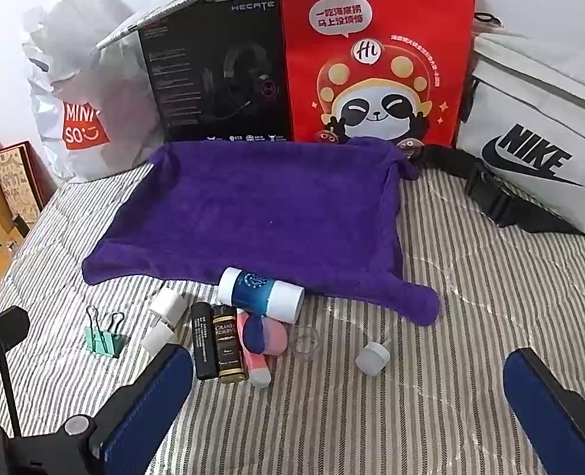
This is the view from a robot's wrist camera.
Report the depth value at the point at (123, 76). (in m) 0.458 m
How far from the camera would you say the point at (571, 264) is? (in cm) 33.1 cm
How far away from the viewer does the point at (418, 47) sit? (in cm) 37.8 cm
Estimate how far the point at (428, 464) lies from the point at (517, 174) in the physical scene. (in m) 0.359 m
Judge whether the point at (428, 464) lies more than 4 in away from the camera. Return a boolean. true
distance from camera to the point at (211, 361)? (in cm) 31.0 cm
